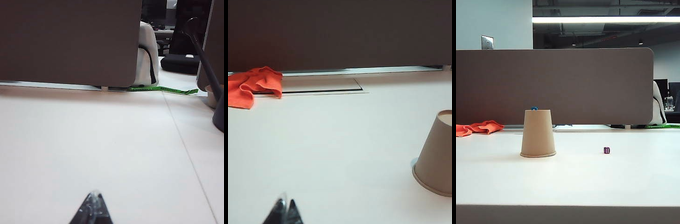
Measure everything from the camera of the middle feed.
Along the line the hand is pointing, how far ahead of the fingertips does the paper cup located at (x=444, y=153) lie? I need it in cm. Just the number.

16.6

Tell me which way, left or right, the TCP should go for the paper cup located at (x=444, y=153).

right

